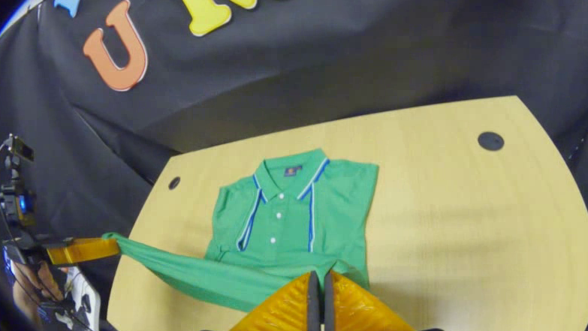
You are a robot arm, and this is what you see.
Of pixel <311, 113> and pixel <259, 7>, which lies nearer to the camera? Pixel <259, 7>
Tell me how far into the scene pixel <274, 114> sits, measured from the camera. 584mm
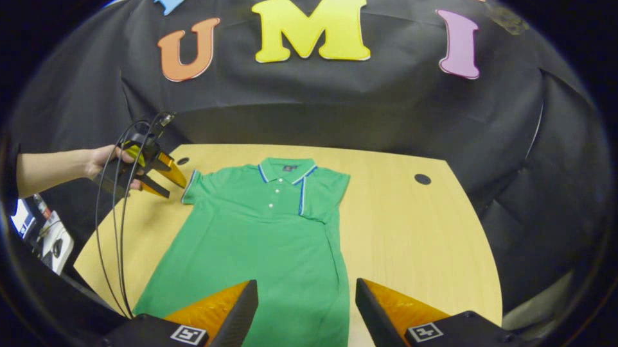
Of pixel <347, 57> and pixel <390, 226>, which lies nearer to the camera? Pixel <390, 226>
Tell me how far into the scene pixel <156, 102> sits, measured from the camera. 661mm
